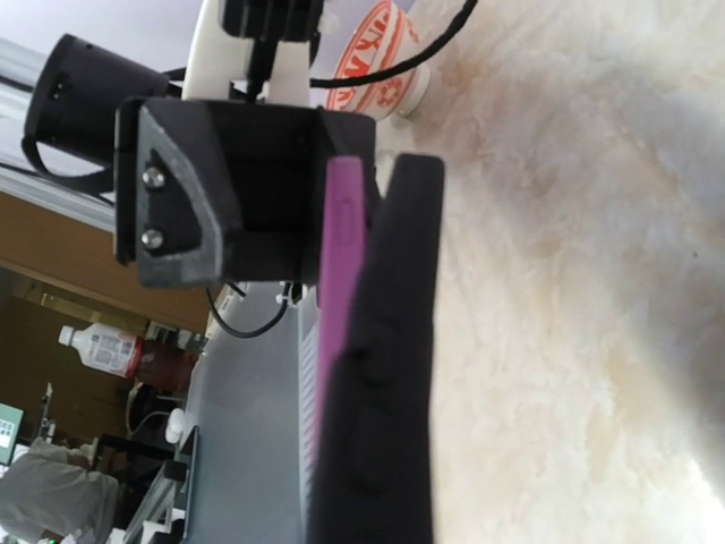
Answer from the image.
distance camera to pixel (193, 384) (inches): 35.5
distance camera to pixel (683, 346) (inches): 6.9
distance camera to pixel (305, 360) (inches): 18.9
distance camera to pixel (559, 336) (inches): 9.1
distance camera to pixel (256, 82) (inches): 8.4
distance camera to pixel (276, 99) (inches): 8.6
